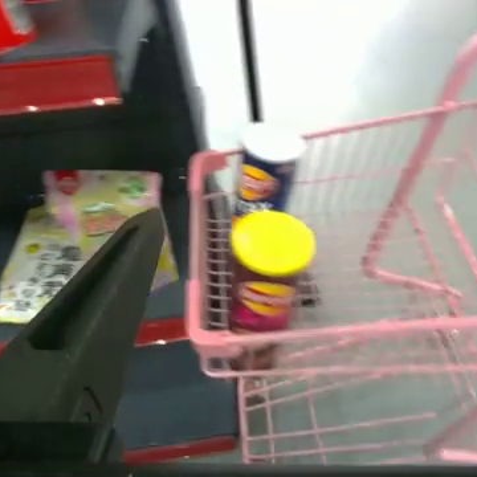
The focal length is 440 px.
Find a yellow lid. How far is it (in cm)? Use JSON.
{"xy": [273, 240], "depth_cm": 35.7}
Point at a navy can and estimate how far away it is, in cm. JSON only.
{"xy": [273, 145], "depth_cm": 47.6}
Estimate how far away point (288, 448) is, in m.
1.001
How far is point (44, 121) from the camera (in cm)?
71.5
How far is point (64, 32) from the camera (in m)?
0.391
